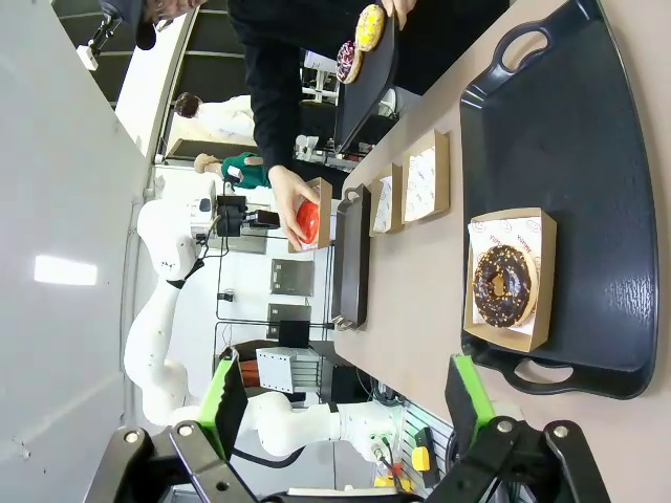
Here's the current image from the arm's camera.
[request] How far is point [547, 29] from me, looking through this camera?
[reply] 0.3 m
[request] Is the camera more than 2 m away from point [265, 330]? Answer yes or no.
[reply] yes
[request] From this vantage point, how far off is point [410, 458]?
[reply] 0.9 m
